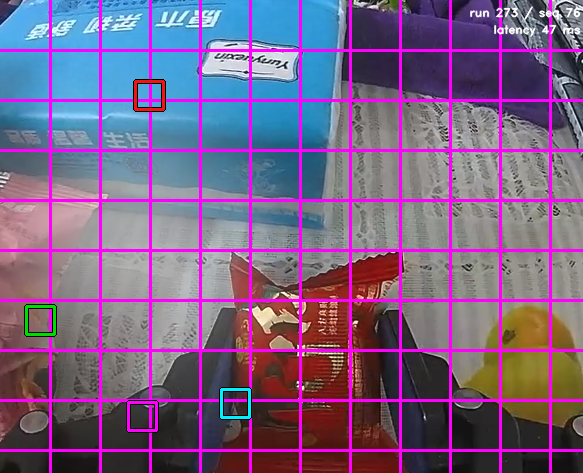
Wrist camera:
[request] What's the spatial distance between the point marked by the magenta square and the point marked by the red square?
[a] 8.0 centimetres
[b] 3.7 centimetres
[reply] a
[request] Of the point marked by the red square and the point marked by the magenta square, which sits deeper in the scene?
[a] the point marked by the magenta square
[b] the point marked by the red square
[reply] b
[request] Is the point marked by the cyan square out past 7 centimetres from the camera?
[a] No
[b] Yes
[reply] b
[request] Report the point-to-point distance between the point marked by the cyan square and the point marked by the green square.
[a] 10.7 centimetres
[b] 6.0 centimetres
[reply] b
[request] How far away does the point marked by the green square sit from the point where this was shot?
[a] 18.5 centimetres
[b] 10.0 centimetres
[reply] b
